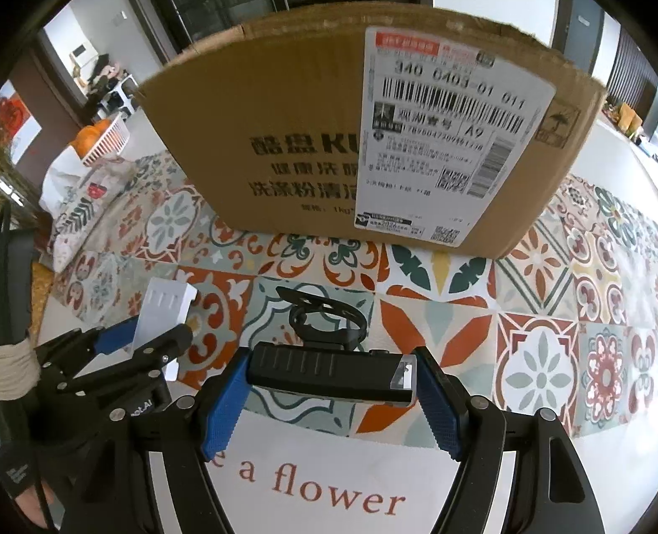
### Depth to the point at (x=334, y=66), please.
Around 0.077 metres.

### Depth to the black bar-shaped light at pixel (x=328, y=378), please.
Around 0.098 metres.

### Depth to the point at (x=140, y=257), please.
Around 0.239 metres.

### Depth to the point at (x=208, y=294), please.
Around 0.201 metres.

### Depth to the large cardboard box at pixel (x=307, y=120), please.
Around 0.104 metres.

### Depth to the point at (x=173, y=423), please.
Around 0.060 metres.

